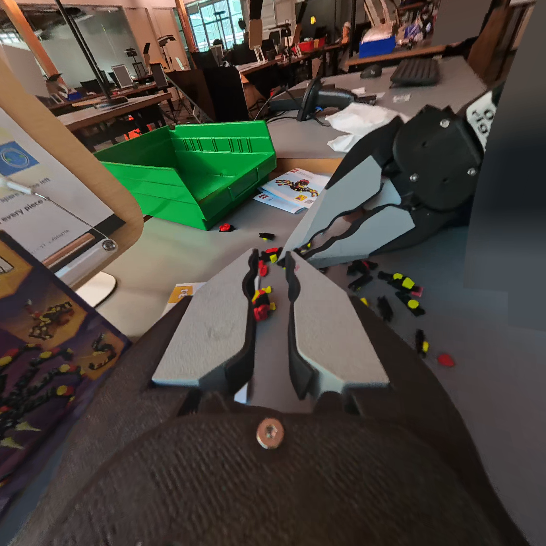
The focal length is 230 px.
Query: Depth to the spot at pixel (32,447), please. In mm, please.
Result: around 156 millimetres
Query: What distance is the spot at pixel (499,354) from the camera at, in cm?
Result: around 17.0 centimetres
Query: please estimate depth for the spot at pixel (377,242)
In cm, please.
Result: around 17.3 centimetres
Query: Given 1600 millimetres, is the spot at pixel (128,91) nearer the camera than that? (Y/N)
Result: N
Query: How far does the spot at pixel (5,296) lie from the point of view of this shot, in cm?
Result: around 13.4 centimetres
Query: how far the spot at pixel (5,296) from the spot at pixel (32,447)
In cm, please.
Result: around 10.8 centimetres
